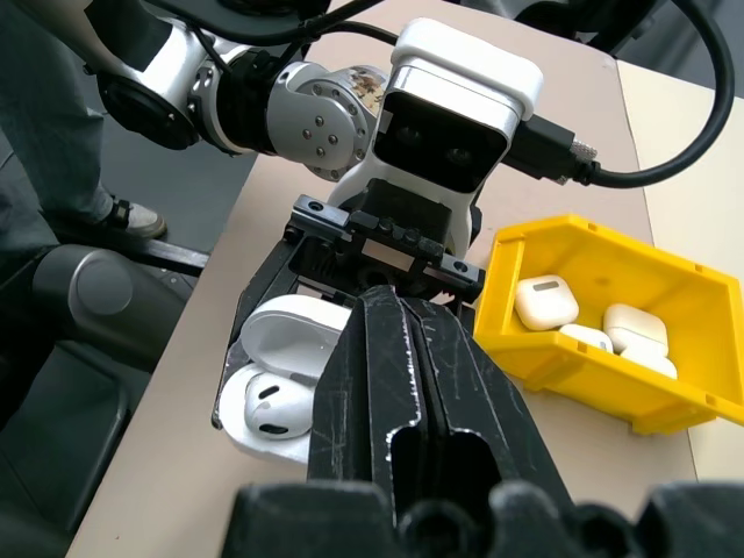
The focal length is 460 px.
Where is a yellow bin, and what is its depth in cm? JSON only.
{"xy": [608, 267], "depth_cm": 36.1}
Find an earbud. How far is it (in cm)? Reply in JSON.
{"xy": [277, 403], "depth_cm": 13.3}
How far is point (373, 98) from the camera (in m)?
0.24
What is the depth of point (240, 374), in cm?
14.2
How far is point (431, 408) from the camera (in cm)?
6.2
